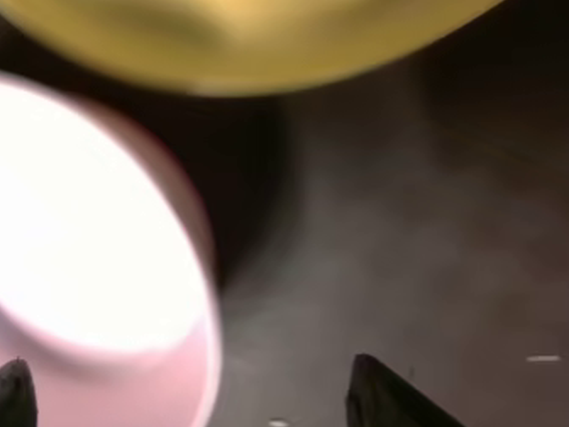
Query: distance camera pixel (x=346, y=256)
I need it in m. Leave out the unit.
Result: 0.158
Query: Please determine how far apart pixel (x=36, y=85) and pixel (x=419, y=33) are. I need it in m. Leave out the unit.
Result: 0.103
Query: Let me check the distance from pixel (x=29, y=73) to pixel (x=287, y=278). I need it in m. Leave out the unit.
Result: 0.096
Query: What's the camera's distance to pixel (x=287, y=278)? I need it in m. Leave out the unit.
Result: 0.162
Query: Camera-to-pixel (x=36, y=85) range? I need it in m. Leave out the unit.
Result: 0.150
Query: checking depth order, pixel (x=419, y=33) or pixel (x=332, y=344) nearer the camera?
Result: pixel (x=419, y=33)
